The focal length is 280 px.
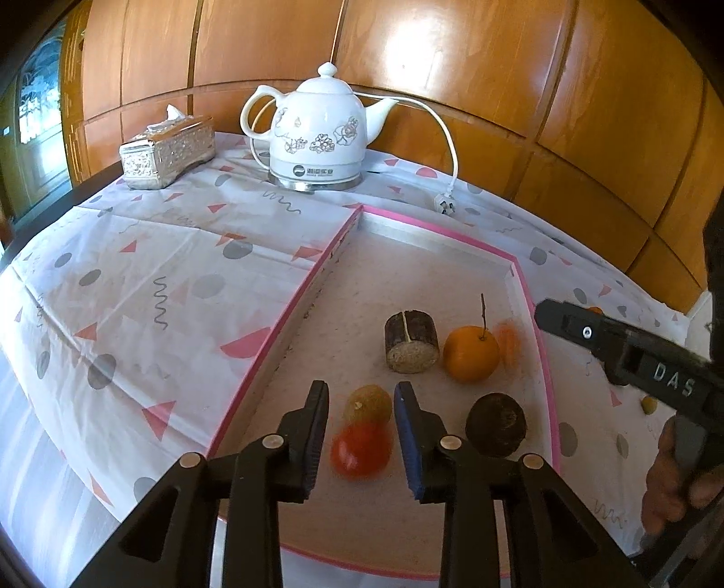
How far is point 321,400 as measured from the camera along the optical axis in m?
0.101

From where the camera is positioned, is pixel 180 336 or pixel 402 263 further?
pixel 402 263

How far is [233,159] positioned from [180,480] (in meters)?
0.535

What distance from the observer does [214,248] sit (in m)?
0.245

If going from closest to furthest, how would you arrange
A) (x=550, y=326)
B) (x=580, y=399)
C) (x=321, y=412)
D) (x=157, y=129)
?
1. (x=321, y=412)
2. (x=550, y=326)
3. (x=580, y=399)
4. (x=157, y=129)

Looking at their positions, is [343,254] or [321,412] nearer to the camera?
[321,412]

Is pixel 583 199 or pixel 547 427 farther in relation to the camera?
pixel 583 199

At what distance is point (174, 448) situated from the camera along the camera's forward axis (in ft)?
0.390

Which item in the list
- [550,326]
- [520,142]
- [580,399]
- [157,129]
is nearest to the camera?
[550,326]

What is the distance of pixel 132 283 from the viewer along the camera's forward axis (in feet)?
0.648

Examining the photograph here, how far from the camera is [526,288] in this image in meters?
0.230

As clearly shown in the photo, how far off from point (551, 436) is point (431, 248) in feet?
0.732

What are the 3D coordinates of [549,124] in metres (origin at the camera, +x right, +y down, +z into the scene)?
(0.338, -0.339, 0.317)

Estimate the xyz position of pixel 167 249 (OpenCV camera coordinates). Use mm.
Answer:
(-202, -69, 236)

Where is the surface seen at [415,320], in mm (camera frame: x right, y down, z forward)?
(35, 3, 170)

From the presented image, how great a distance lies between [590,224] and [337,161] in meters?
0.516

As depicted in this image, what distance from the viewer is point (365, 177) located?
43.0 centimetres

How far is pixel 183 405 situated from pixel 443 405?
0.541 feet

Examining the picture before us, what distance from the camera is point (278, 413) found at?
14.8cm

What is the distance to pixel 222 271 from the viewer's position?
0.225m

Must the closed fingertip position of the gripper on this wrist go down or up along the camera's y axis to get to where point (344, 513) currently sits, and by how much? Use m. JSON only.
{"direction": "down", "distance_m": 0.067}

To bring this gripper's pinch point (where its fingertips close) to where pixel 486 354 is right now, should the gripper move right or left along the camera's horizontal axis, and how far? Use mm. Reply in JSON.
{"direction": "right", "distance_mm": 85}

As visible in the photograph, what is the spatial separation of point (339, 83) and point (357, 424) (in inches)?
16.21

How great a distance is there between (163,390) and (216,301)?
85mm

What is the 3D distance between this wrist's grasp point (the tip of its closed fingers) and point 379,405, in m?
0.019

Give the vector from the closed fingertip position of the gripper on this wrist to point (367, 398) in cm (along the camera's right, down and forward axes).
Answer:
(0.4, 0.9, 1.1)

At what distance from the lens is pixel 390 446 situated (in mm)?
131
